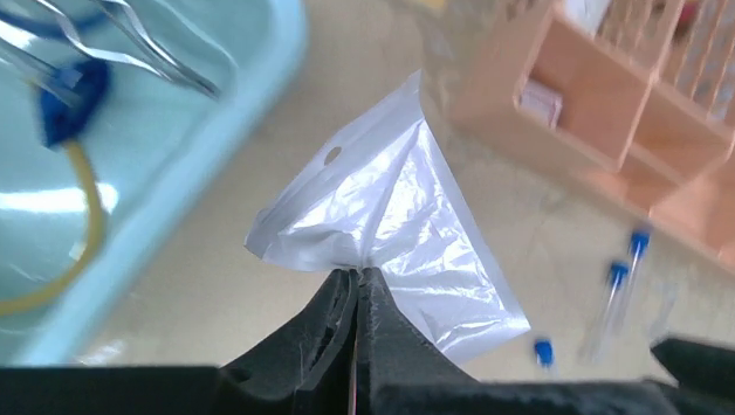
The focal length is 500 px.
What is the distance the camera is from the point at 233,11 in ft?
0.717

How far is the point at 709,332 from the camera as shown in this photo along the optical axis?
0.441 m

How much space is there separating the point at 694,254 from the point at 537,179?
0.149 meters

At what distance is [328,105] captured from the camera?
33.5 cm

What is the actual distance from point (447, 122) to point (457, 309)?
22.4cm

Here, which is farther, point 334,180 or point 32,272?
point 32,272

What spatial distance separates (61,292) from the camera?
29.5cm

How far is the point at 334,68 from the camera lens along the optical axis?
0.335 metres

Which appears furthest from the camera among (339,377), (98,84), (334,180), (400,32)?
(400,32)

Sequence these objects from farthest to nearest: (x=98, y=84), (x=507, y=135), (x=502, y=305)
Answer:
1. (x=507, y=135)
2. (x=98, y=84)
3. (x=502, y=305)

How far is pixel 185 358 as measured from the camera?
1.042 ft

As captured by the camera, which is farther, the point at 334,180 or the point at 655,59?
the point at 655,59

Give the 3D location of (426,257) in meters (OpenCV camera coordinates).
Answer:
(0.018, 0.015, 0.150)

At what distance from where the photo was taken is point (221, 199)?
0.319 metres

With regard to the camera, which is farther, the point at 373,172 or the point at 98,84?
the point at 98,84

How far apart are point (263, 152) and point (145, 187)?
0.239 feet

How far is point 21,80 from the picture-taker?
0.281 metres

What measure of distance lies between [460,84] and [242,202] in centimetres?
17.4

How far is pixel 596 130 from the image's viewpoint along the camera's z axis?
0.330 metres

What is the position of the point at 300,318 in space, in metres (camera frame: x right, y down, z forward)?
(-0.013, 0.022, 0.103)

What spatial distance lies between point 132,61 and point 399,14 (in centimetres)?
17.4

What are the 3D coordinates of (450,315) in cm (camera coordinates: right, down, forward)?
(2.6, 3.3, 15.6)

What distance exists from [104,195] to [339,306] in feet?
0.787
